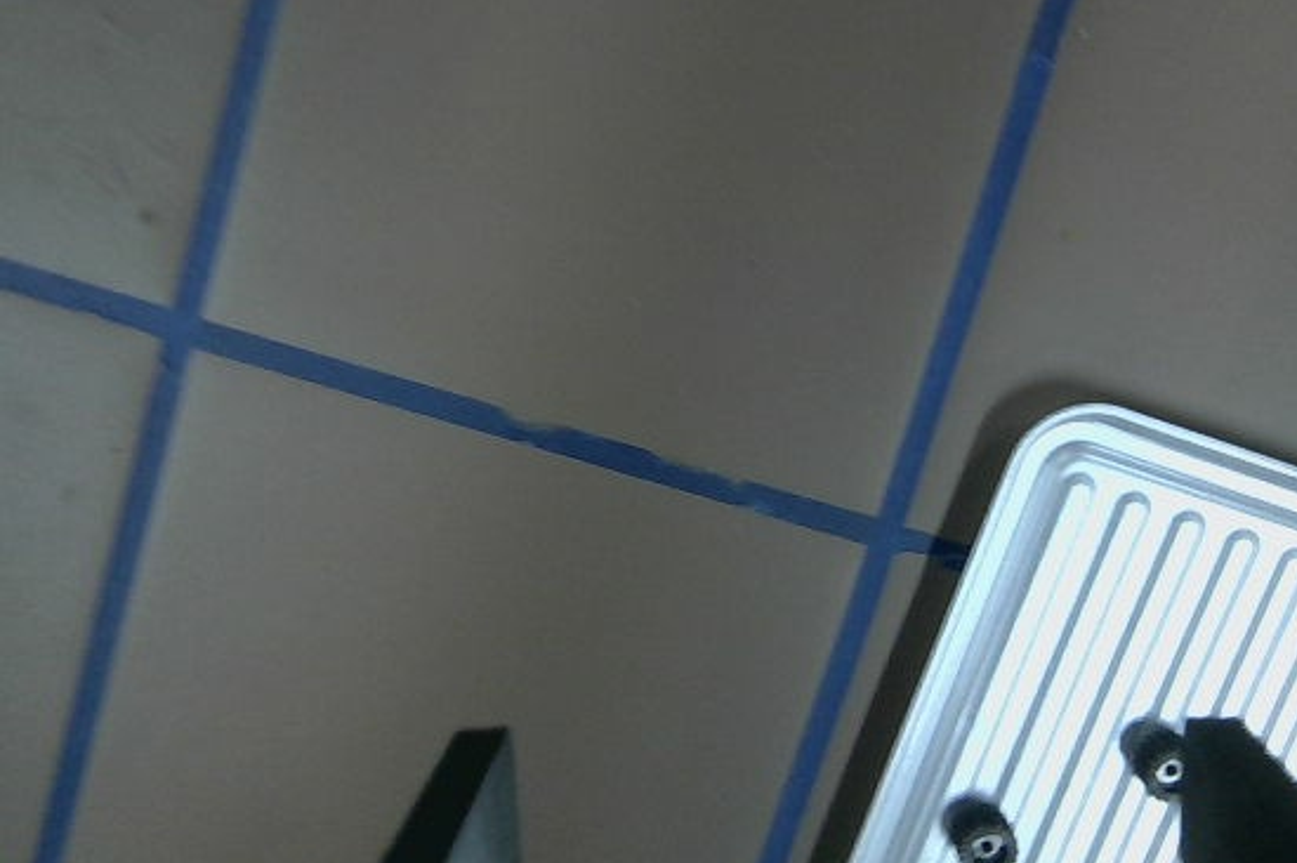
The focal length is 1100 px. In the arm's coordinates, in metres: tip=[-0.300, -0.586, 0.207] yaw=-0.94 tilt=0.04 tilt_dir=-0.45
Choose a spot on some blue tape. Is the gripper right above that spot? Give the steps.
Blue tape: at (175, 324)
Where the gripper would land: (778, 477)
Offset right in the image ≈ -0.194 m
Offset up in the image ≈ 0.058 m
Image right, in the arm's axes = (cos(yaw), sin(yaw)) = (cos(-0.94), sin(-0.94)) = (0.590, -0.808)
Image up, in the arm's axes = (-sin(yaw), cos(yaw)) = (0.808, 0.590)
Move = offset right × image right + offset up × image up = -0.194 × (0.590, -0.808) + 0.058 × (0.808, 0.590) = (-0.068, 0.191) m
Target = tip + move = (-0.300, -0.586) + (-0.068, 0.191) = (-0.368, -0.395) m
Length of the move = √((-0.068)² + 0.191²) = 0.203 m
Lined up (within 0.02 m)? 0.203 ≥ 0.02, so no
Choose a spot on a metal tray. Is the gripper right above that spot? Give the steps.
Metal tray: at (1161, 571)
Where the gripper would land: (778, 477)
Offset right in the image ≈ 0.130 m
Offset up in the image ≈ -0.037 m
Image right, in the arm's axes = (cos(yaw), sin(yaw)) = (cos(-0.94), sin(-0.94)) = (0.590, -0.808)
Image up, in the arm's axes = (-sin(yaw), cos(yaw)) = (0.808, 0.590)
Move = offset right × image right + offset up × image up = 0.130 × (0.590, -0.808) + (-0.037) × (0.808, 0.590) = (0.047, -0.127) m
Target = tip + move = (-0.300, -0.586) + (0.047, -0.127) = (-0.253, -0.713) m
Length of the move = √(0.047² + (-0.127)²) = 0.135 m
Lined up (within 0.02 m)? 0.135 ≥ 0.02, so no
